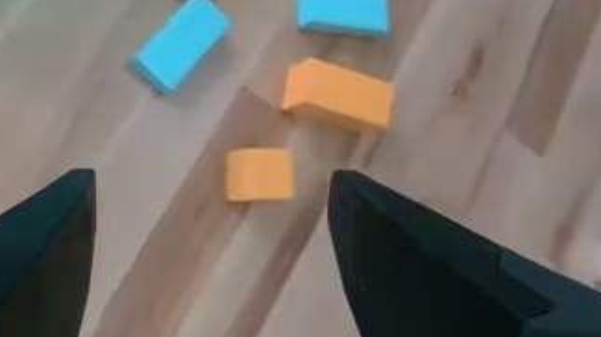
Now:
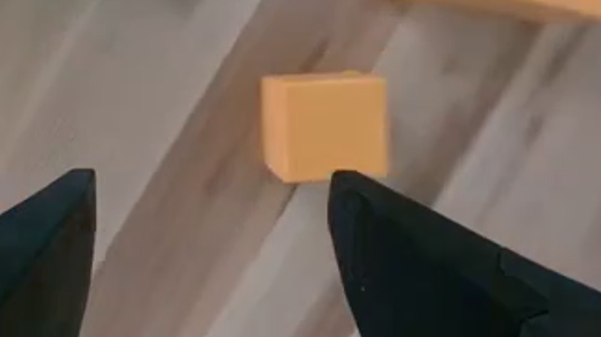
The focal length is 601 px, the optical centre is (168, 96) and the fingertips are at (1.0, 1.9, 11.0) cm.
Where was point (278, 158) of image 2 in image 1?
[237, 193]
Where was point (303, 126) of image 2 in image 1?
[250, 174]
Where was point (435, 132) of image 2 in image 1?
[313, 188]
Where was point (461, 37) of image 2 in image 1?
[322, 139]
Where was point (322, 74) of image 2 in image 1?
[259, 148]
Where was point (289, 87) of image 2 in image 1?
[242, 154]
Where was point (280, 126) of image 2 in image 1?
[238, 176]
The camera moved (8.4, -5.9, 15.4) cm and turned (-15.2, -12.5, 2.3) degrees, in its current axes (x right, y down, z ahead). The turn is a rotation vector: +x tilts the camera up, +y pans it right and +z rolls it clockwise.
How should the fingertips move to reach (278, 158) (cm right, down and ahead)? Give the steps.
Match in image 1: (237, 193)
Lens distortion: small
With the camera's turn undone = (237, 193) rotated by (15.2, 12.5, -2.3) degrees = (376, 27)
Parallax in y = 27 - 158 = -131 px
Pixels from centre = 27 - 96 = -69 px
Depth = (focal length × move down - pixels from centre × move ahead) / parallax = (601 × (-5.9) - (-69) × 15.4) / (-131) = (-3545.9 - (-1062.6)) / (-131) = -2483.3 / (-131) = 19.0 cm
Right of the camera = (x - centre x) × depth / focal length = (278 - 168) × 19.0 / 601 = 3.5 cm
Down from the camera = (y - centre y) × depth / focal length = (158 - 96) × 19.0 / 601 = 2.0 cm
Offset = (right, down, depth) - fingertips = (3.5, 2.0, 19.0) - (1.0, 1.9, 11.0) = (2.5, 0.1, 8.0) cm
Between the fingers? no
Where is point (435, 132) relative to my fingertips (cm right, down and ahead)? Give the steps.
Match in image 1: (313, 188)
Lens distortion: small
With the camera's turn undone = (313, 188) rotated by (15.2, 12.5, -2.3) degrees = (462, 19)
Parallax in y = 19 - 132 = -113 px
Pixels from centre = 19 - 96 = -77 px
Depth = (focal length × move down - pixels from centre × move ahead) / parallax = (601 × (-5.9) - (-77) × 15.4) / (-113) = (-3545.9 - (-1185.8)) / (-113) = -2360.1 / (-113) = 20.9 cm
Right of the camera = (x - centre x) × depth / focal length = (435 - 168) × 20.9 / 601 = 9.3 cm
Down from the camera = (y - centre y) × depth / focal length = (132 - 96) × 20.9 / 601 = 1.3 cm
Offset = (right, down, depth) - fingertips = (9.3, 1.3, 20.9) - (1.0, 1.9, 11.0) = (8.3, -0.6, 9.9) cm
Between the fingers? no
